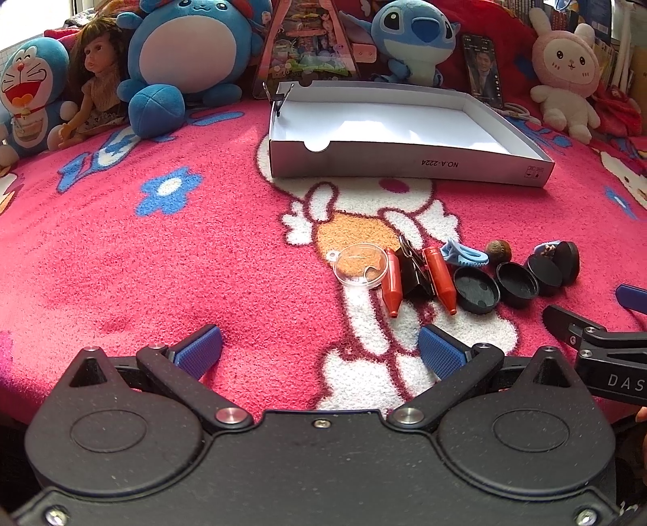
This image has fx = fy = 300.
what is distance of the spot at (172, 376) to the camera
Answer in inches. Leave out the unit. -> 2.9
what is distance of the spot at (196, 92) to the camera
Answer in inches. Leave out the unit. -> 15.4
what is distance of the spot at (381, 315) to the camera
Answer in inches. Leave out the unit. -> 6.2
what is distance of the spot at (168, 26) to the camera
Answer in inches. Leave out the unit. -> 11.6
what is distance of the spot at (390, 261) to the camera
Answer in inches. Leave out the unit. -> 6.7
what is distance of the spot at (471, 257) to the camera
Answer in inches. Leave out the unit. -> 7.0
